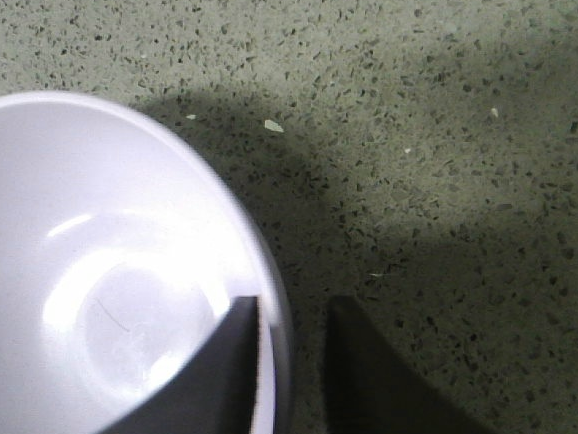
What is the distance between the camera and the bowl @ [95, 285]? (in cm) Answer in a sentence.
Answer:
In camera coordinates, the bowl @ [95, 285] has a depth of 16.6 cm.
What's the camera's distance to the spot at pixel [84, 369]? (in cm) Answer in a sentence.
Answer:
The estimated depth of the spot at pixel [84, 369] from the camera is 16.4 cm.
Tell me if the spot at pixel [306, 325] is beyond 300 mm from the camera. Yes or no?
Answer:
No.
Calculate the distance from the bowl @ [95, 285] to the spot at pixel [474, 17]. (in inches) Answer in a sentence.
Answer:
Measured point to point, the bowl @ [95, 285] and the spot at pixel [474, 17] are 5.8 in apart.
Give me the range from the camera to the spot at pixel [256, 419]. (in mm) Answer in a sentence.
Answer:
The camera is separated from the spot at pixel [256, 419] by 113 mm.
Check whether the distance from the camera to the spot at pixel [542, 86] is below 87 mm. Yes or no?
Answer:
No.
